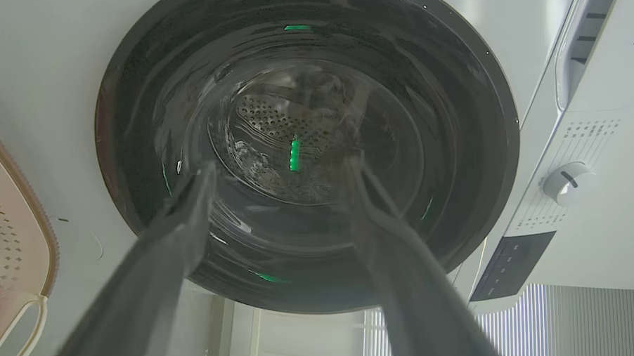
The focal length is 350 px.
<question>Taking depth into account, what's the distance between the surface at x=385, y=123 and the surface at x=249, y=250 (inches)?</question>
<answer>roughly 10.9 in</answer>
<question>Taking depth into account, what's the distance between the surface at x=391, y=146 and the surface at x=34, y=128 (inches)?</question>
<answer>roughly 19.4 in</answer>
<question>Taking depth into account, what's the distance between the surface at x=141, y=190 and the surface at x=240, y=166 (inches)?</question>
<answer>roughly 5.6 in</answer>
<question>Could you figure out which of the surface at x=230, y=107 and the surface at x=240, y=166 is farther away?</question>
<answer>the surface at x=240, y=166</answer>
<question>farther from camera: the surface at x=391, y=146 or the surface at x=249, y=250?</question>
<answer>the surface at x=249, y=250</answer>
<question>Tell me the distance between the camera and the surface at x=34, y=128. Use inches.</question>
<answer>roughly 17.4 in</answer>
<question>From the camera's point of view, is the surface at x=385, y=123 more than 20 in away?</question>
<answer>nope</answer>
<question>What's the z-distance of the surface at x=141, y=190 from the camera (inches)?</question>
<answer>roughly 17.7 in</answer>
